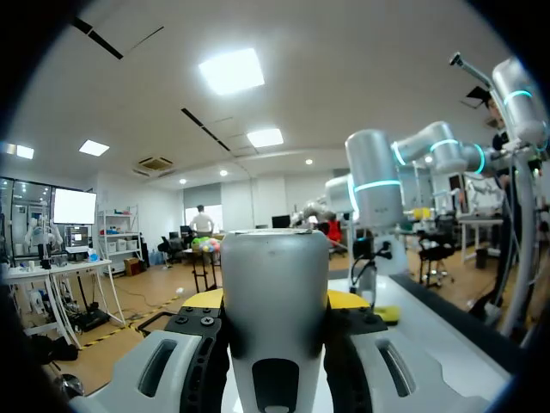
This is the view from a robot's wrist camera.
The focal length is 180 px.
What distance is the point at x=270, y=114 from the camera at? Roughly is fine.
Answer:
~2.48 m
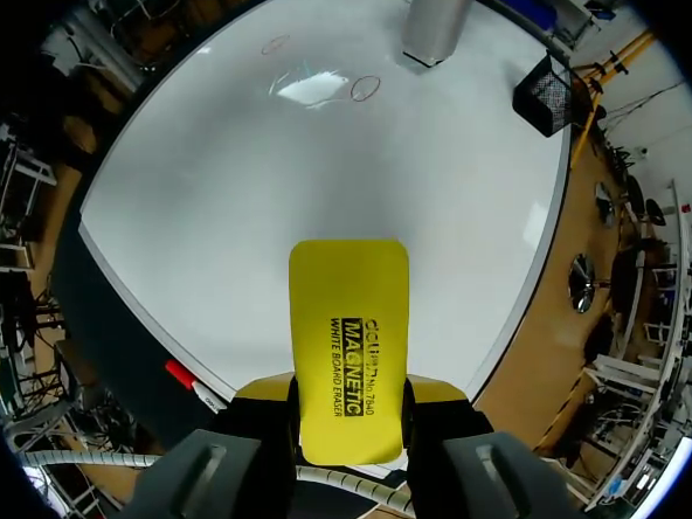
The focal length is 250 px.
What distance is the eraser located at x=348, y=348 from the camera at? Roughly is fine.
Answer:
~0.09 m
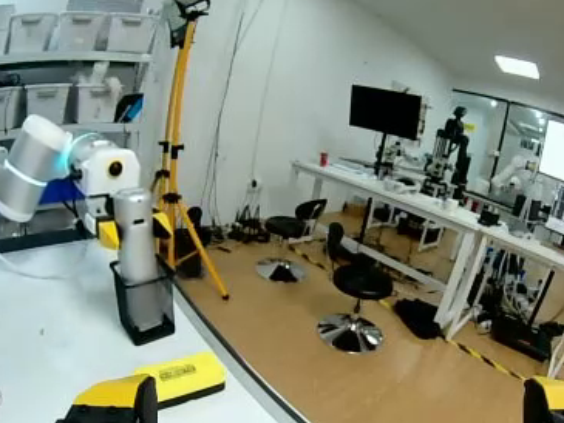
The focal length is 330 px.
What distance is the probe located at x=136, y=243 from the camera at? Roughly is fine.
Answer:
~0.37 m
